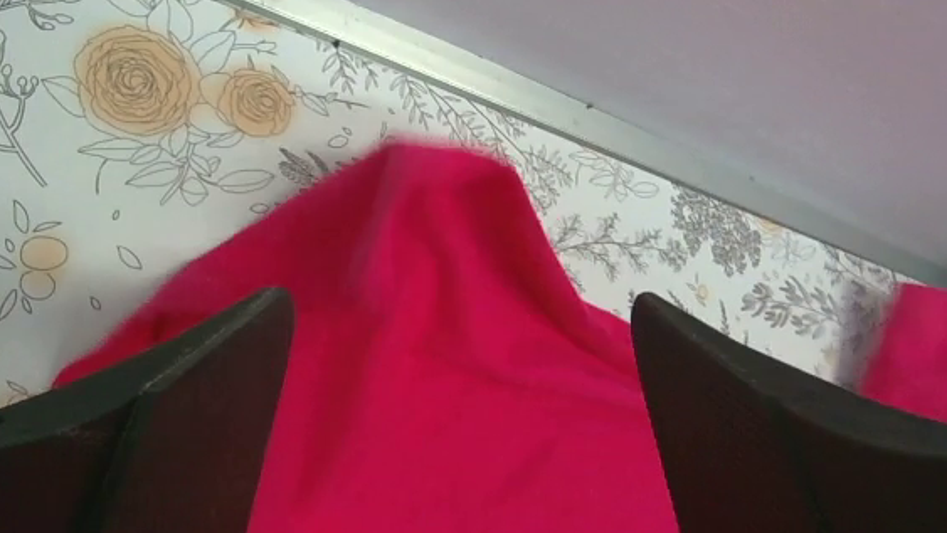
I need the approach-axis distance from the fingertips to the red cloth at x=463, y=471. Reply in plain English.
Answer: That'd be 1.5 centimetres.
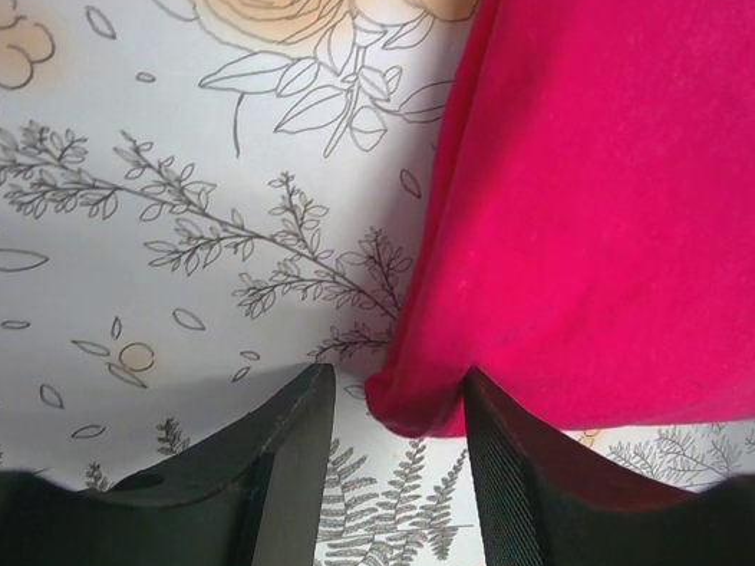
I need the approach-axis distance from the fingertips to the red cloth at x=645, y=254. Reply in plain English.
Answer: That'd be 4.1 centimetres.
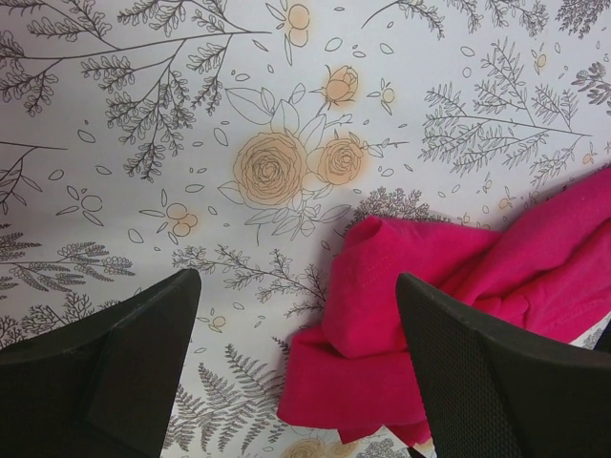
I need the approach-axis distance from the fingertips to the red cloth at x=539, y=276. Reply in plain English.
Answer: That'd be 7.8 centimetres.
